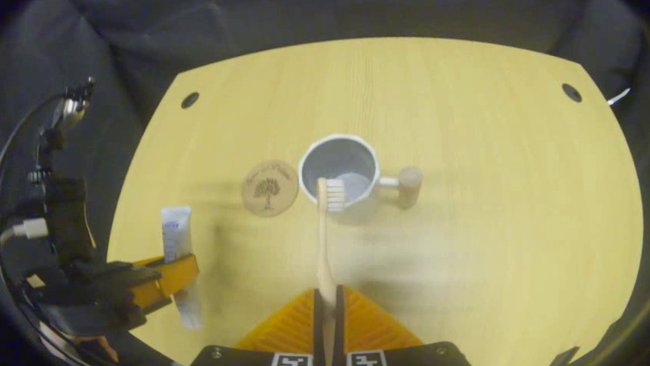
**Could you work out the distance between the coaster near 270,187 and the point at 314,316?
a. 43.8 cm
b. 26.4 cm**
b.

**distance from camera to the point at 281,136?
a. 13.4 cm
b. 22.9 cm
c. 7.9 cm
d. 39.2 cm**
d.

**Need the farther of the point at 314,316 and the coaster near 270,187 from the camera.
a. the point at 314,316
b. the coaster near 270,187**
b.

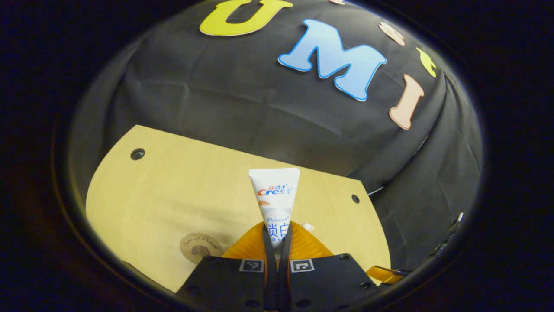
**Could you work out the distance between the point at 196,71 and the point at 236,97?
a. 10.5 cm
b. 19.6 cm**
b.

**distance from camera to the desktop near 173,190?
a. 28.5 cm
b. 10.4 cm
c. 17.2 cm
d. 47.3 cm**
a.

**Need the farther of the point at 186,195 and the point at 259,145 from the camera.
a. the point at 186,195
b. the point at 259,145**
b.

